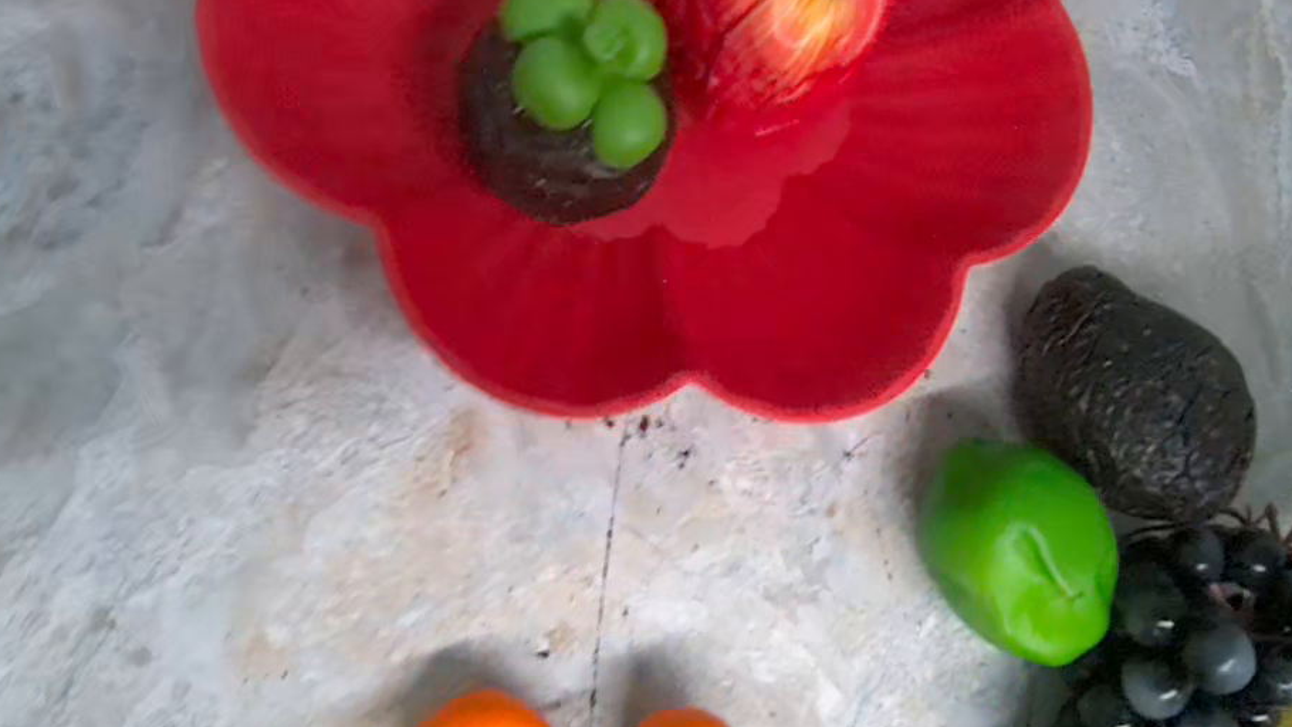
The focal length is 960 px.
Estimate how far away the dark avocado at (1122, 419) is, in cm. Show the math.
True span ~ 5.4 cm
Opposite edges: (1089, 479), (1181, 316)
Span in the image = sqrt((1181 - 1089)**2 + (479 - 316)**2) = 187 px
Depth = focal length * true span / span in the image = 960 * 5.4 / 187 = 27.7 cm
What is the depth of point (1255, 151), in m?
0.363
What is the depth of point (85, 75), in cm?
27.1
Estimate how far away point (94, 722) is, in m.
0.251
